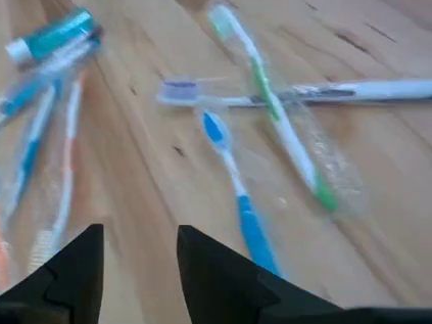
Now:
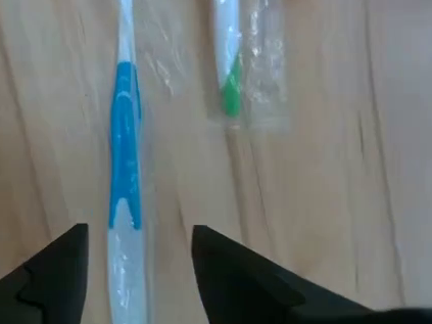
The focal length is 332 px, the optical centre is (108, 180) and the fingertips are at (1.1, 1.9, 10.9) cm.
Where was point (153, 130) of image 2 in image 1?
[276, 230]
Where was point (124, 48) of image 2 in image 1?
[238, 186]
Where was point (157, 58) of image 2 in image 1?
[264, 190]
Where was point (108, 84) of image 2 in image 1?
[234, 209]
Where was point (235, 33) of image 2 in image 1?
[307, 160]
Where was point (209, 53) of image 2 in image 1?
[297, 178]
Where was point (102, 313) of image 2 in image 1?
out of view
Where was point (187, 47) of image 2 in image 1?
[280, 177]
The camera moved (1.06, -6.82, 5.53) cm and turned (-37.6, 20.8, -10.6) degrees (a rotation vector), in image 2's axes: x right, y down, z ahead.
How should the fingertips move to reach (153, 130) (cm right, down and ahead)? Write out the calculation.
Same point in image 1: (276, 230)
Lens distortion: small
With the camera's turn undone = (276, 230) rotated by (37.6, -20.8, 10.6) degrees = (158, 22)
Disparity in y = 22 - 130 = -108 px
Pixels from centre = 22 - 180 = -158 px
Depth = (focal length · move down - pixels from centre · move ahead) / disparity = (332 · (-6.82) - (-158) · 5.53) / (-108) = (-2264.24 - (-873.74)) / (-108) = -1390.5 / (-108) = 12.9 cm
Right of the camera = (x - centre x) · depth / focal length = (153 - 108) · 12.9 / 332 = 1.7 cm
Down from the camera = (y - centre y) · depth / focal length = (130 - 180) · 12.9 / 332 = -1.9 cm
From the fingertips = (right, down, depth) - fingertips = (1.7, -1.9, 12.9) - (1.1, 1.9, 10.9) = (0.6, -3.8, 2.0) cm
Between the fingers? no
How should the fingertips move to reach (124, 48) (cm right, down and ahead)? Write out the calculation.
Same point in image 1: (238, 186)
Lens distortion: small
With the camera's turn undone = (238, 186) rotated by (37.6, -20.8, 10.6) degrees = (140, -39)
Disparity in y = -39 - 48 = -87 px
Pixels from centre = -39 - 180 = -219 px
Depth = (focal length · move down - pixels from centre · move ahead) / disparity = (332 · (-6.82) - (-219) · 5.53) / (-87) = (-2264.24 - (-1211.07)) / (-87) = -1053.17 / (-87) = 12.1 cm
Right of the camera = (x - centre x) · depth / focal length = (124 - 108) · 12.1 / 332 = 0.6 cm
Down from the camera = (y - centre y) · depth / focal length = (48 - 180) · 12.1 / 332 = -4.8 cm
From the fingertips = (right, down, depth) - fingertips = (0.6, -4.8, 12.1) - (1.1, 1.9, 10.9) = (-0.5, -6.7, 1.2) cm
Between the fingers? no
